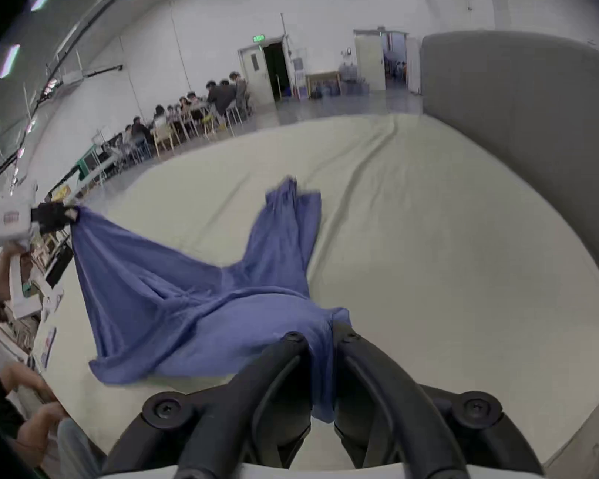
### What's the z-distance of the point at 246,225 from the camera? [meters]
0.483 m

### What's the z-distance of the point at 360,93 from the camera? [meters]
4.886 m

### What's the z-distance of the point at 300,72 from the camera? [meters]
5.065 m

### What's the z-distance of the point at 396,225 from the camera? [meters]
0.389 m

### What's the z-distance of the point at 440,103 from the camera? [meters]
0.776 m

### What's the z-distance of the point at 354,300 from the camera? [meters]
0.299 m

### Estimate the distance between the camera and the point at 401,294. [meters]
0.287 m

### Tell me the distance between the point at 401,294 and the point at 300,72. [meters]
7.009 m

